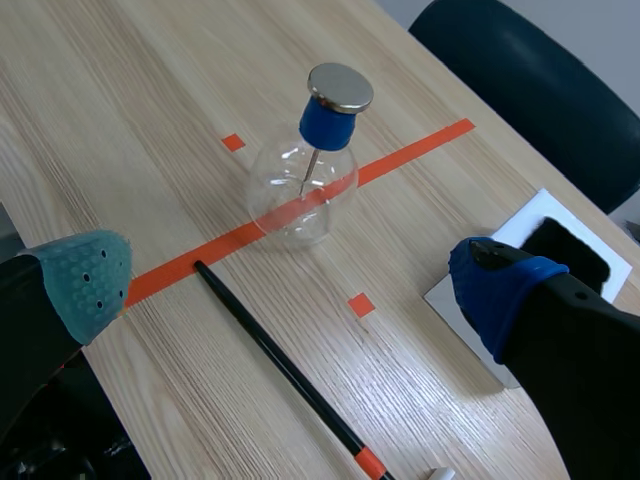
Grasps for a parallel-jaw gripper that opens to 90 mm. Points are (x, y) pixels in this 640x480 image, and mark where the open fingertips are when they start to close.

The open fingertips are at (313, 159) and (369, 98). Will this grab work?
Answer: Yes

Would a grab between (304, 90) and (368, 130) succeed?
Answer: Yes

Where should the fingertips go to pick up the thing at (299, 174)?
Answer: [[281, 119], [375, 137]]

